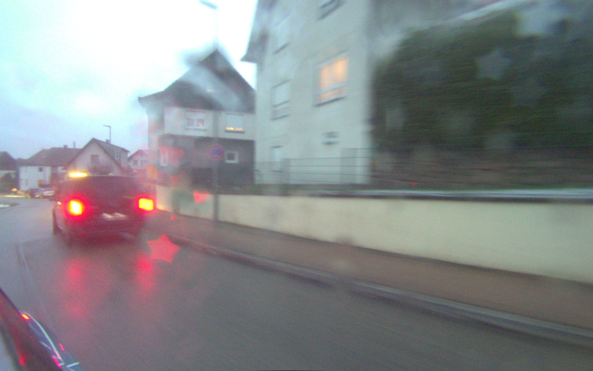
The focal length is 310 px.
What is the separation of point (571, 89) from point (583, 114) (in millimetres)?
496

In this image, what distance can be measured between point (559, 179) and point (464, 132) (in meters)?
1.91

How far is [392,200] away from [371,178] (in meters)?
2.80

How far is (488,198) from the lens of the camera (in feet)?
17.1

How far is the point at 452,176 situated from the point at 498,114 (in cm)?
164

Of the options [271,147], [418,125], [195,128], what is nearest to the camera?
[418,125]

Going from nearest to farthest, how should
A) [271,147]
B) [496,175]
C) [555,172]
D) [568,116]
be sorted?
[568,116] < [555,172] < [496,175] < [271,147]

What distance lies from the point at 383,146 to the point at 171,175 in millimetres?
11985

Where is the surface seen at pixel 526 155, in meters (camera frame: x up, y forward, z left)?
(0.59, 6.38, -4.85)

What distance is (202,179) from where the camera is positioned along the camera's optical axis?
1424 centimetres

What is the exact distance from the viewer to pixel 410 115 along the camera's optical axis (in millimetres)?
7860

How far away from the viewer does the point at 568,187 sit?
19.2 feet

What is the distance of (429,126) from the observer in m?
7.55

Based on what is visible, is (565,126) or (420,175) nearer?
(565,126)

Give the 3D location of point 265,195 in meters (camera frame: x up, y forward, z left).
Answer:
(-0.36, 10.11, 0.87)

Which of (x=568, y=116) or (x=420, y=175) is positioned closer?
(x=568, y=116)

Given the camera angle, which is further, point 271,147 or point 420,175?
point 271,147

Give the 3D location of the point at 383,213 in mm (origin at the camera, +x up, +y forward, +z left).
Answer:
(-587, 6415, -1903)

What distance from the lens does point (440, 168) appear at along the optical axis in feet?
25.0

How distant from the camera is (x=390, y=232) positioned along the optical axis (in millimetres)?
6261

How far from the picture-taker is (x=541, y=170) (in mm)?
6200

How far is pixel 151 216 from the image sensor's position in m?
7.94

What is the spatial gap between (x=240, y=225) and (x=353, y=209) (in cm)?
509
